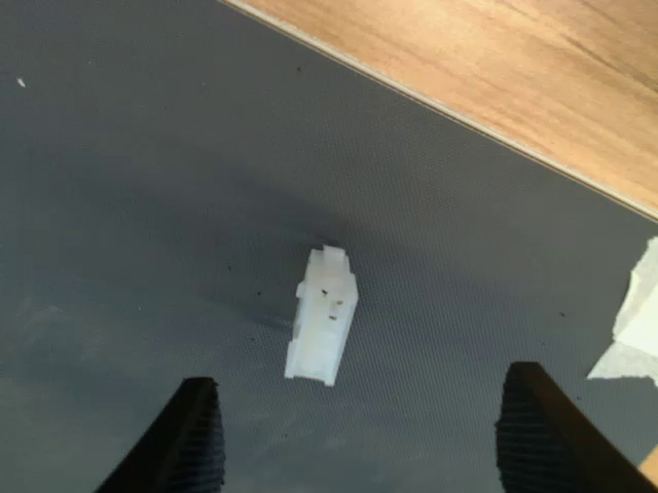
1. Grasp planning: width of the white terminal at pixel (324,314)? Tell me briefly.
Something like 13 millimetres.
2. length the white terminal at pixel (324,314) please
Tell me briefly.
Maybe 32 millimetres.
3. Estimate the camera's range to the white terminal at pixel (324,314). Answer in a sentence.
It's about 140 millimetres away.
